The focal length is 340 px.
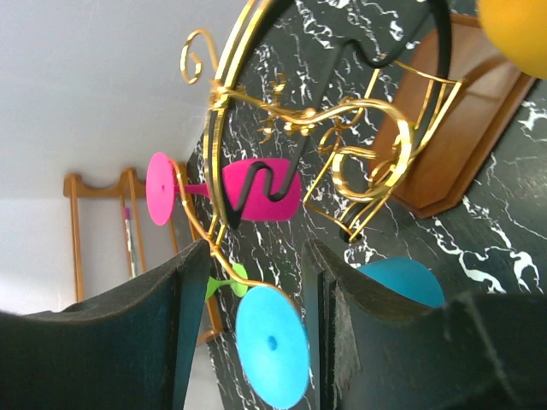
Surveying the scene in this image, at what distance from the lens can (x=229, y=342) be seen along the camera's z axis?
2.618ft

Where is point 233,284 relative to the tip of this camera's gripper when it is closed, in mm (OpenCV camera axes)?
(-84, 156, 618)

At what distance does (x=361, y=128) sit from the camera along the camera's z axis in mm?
481

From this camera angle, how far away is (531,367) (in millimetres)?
30

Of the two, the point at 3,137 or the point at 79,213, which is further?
the point at 79,213

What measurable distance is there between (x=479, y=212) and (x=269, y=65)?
18.29 inches

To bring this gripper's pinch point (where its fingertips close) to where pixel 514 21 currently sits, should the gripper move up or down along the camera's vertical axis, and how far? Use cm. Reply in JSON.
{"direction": "up", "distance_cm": 12.0}

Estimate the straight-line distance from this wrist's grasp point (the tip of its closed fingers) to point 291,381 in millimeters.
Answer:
100

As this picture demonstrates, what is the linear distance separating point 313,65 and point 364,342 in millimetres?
558

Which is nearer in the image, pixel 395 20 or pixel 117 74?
pixel 395 20

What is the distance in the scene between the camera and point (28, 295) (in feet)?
2.607

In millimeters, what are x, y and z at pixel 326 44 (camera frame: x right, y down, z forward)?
(83, -260, 532)

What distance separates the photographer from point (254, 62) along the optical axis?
0.692 meters

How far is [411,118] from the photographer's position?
0.400m

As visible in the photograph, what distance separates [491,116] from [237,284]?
0.582m

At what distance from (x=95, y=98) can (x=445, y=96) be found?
695mm

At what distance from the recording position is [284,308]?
7.98 inches

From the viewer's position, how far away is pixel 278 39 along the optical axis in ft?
2.056

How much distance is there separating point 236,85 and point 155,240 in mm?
889

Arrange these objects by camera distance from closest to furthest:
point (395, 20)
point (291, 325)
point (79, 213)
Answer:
1. point (291, 325)
2. point (395, 20)
3. point (79, 213)

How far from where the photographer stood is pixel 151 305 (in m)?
0.080

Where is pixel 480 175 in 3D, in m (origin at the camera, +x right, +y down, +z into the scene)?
(0.222, -0.035, 0.358)

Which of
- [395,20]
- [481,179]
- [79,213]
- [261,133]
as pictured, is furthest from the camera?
[79,213]

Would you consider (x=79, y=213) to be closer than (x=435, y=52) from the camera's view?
No

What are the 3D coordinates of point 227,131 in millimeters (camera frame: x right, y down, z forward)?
(-108, -179, 782)

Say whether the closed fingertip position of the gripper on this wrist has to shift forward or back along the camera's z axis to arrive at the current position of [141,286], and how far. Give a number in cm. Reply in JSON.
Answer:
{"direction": "back", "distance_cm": 5.9}

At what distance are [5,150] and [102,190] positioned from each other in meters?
0.257
